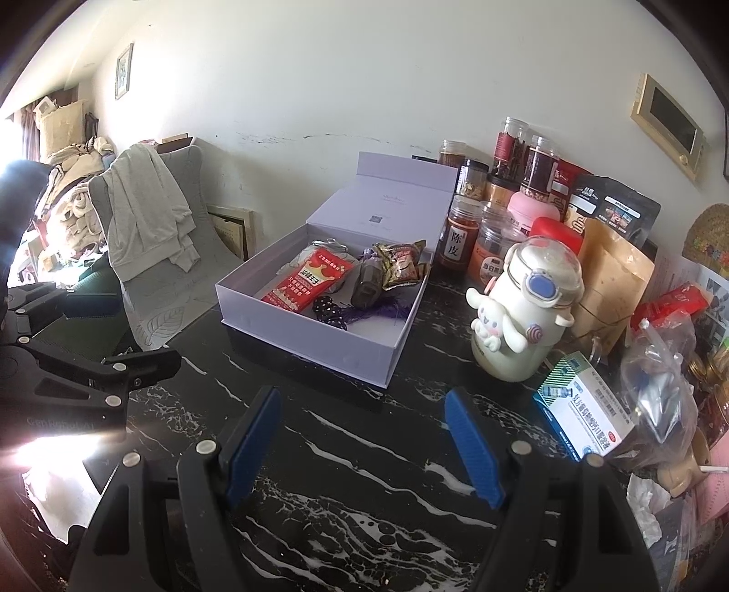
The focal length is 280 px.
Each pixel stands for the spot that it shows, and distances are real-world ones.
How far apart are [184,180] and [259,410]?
1028 millimetres

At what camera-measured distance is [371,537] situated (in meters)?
0.169

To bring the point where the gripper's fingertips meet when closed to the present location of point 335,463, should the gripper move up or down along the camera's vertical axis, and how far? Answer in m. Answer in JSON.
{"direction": "down", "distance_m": 0.093}

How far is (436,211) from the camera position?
488 mm

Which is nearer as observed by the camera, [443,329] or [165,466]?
[165,466]

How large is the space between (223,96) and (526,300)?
43.40 inches

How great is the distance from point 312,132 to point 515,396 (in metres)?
0.787

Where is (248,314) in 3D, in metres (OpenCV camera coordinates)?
(-0.133, 0.000, 0.307)

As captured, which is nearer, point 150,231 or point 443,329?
point 443,329

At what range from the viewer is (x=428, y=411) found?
269mm

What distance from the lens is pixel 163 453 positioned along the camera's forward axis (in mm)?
191

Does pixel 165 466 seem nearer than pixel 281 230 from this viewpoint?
Yes

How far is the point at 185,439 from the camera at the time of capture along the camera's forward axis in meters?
0.209

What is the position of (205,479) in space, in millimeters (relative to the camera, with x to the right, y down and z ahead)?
(-42, 44, 57)

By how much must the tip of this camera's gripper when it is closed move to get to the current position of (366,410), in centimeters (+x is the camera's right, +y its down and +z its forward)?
(0.3, 5.8, 13.6)

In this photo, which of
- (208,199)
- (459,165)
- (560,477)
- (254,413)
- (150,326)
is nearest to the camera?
(560,477)

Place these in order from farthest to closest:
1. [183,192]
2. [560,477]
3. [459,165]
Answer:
1. [183,192]
2. [459,165]
3. [560,477]

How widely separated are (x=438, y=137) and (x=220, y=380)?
2.118ft

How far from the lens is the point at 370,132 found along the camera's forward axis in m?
0.601

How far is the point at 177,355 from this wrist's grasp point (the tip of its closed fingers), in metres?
0.111

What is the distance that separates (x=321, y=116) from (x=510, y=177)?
0.513 meters

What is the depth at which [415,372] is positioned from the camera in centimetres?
30.9

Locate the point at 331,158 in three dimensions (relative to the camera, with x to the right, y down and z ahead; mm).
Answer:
(-85, -432, 685)

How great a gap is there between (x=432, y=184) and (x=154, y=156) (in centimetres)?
88.8

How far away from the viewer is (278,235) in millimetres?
927

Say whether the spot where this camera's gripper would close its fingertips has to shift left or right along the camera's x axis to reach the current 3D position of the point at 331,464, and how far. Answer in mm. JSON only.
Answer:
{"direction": "left", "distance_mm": 28}

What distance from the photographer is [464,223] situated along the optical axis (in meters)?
0.452
